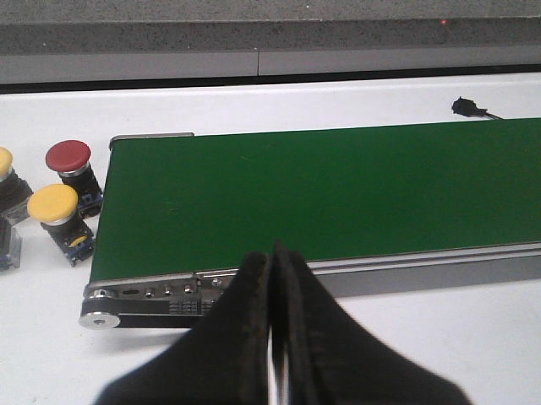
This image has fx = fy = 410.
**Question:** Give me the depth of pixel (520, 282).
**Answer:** Around 39.7 centimetres.

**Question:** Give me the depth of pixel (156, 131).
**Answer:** Around 50.6 centimetres.

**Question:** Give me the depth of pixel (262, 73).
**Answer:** Around 57.5 centimetres.

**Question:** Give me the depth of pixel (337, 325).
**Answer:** Around 7.8 centimetres.

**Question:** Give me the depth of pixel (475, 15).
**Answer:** Around 53.5 centimetres.

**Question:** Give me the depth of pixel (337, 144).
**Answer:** Around 40.9 centimetres.

